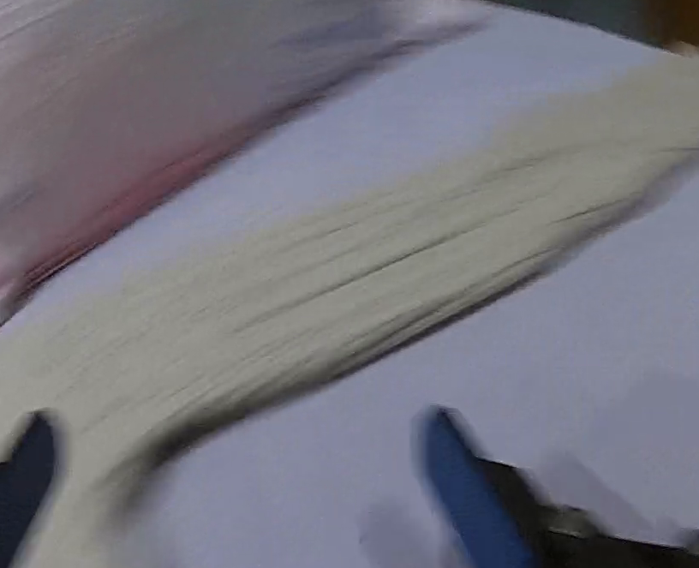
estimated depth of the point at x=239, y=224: 31.3 cm
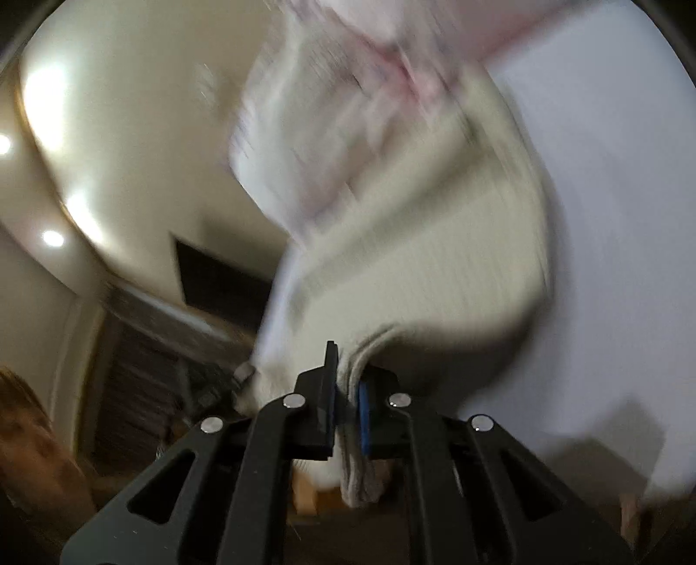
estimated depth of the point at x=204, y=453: 6.1 cm
